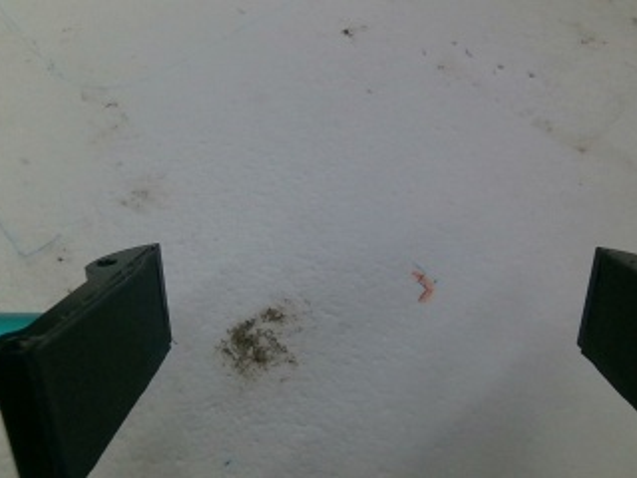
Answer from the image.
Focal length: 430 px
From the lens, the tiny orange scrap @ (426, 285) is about 14 centimetres away.
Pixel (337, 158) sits 17 centimetres from the camera.
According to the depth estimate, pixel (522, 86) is 19 centimetres from the camera.
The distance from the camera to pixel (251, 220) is 16 centimetres.
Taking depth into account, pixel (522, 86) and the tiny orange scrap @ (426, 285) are 11 centimetres apart.
